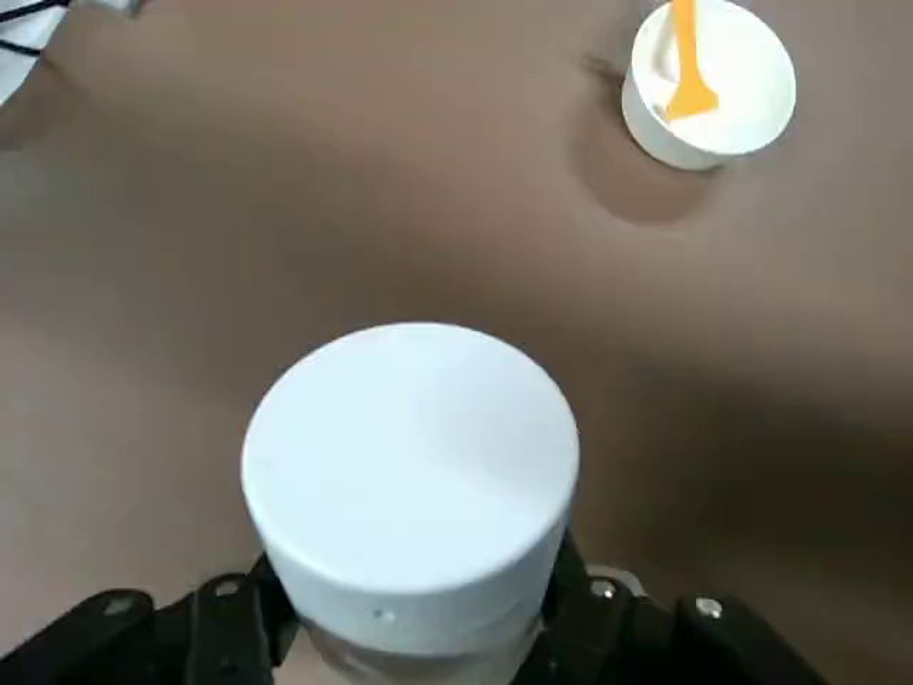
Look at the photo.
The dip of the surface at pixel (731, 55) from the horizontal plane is 42 degrees.
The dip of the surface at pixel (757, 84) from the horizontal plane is 50 degrees.
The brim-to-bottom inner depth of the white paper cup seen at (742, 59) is 3 centimeters.
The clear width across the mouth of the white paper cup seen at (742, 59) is 11 centimeters.
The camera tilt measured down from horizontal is 76 degrees.
